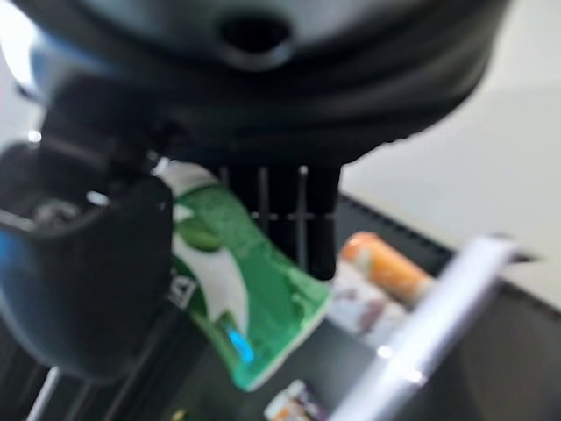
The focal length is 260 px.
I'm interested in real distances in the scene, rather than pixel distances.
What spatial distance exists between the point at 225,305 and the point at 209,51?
63 mm

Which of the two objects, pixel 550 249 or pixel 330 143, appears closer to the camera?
pixel 330 143

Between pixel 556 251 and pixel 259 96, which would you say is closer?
pixel 259 96

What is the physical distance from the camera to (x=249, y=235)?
0.084 meters

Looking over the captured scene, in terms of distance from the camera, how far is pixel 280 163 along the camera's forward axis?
0.249 ft

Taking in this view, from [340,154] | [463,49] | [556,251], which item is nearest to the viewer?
[463,49]

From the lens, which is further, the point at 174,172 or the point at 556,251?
the point at 556,251

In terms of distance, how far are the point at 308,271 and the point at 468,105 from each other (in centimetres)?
54.0

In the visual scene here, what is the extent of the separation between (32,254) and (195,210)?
4.0 centimetres

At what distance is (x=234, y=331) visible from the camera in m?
0.077

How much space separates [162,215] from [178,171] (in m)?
0.028

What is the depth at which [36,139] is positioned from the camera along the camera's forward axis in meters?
0.054

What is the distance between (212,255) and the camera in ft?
0.256

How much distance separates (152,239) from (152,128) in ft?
0.082

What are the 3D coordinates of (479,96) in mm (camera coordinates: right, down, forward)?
(357, -219, 473)

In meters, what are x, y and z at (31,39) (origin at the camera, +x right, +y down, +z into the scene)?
(-0.044, -0.032, 0.045)

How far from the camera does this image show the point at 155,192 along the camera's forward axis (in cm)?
6.1

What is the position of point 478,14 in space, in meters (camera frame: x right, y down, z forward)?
(0.034, -0.035, 0.044)

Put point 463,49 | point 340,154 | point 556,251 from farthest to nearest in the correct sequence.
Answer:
point 556,251 → point 340,154 → point 463,49

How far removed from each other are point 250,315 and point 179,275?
0.024 m

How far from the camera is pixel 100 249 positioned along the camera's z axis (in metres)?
0.051

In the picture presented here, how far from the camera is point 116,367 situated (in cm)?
6.2

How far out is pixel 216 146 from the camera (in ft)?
0.213
